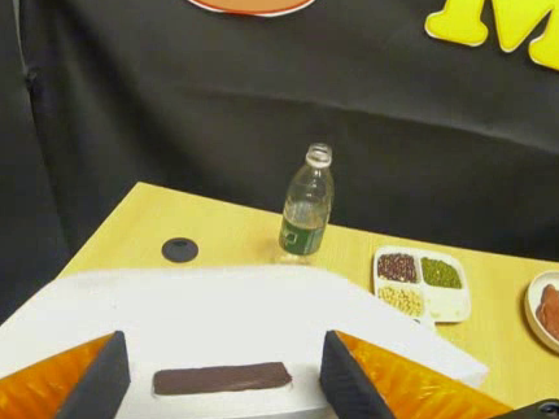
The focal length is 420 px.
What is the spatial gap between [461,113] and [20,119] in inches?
31.13

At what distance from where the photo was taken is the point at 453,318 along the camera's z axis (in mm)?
507

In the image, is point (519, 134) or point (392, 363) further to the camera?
point (519, 134)

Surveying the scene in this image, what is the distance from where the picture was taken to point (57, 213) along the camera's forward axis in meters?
0.82

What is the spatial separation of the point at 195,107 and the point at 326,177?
311 mm

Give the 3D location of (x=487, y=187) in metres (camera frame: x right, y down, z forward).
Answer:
(0.397, -0.038, 0.720)

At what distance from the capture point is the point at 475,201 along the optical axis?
29.16 inches

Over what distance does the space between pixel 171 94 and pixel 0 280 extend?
1.901ft

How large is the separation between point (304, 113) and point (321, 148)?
0.22 metres

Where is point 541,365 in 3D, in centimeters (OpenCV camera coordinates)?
(36.8, 25.6, 45.5)

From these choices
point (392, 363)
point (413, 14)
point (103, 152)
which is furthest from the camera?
point (103, 152)

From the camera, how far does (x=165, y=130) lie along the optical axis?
2.256 ft

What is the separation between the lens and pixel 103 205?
0.82m

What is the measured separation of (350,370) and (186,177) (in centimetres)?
66.3

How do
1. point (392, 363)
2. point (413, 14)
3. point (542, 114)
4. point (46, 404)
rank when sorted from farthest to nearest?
point (542, 114)
point (413, 14)
point (392, 363)
point (46, 404)

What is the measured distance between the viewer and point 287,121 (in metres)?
0.68

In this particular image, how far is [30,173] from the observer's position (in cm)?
71.0

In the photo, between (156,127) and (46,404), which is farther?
(156,127)

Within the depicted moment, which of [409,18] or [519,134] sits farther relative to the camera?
[519,134]

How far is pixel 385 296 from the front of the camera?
537 mm

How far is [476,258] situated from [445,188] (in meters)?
0.17

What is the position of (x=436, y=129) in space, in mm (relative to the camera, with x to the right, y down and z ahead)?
(271, -149, 659)

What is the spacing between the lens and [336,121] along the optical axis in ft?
2.19
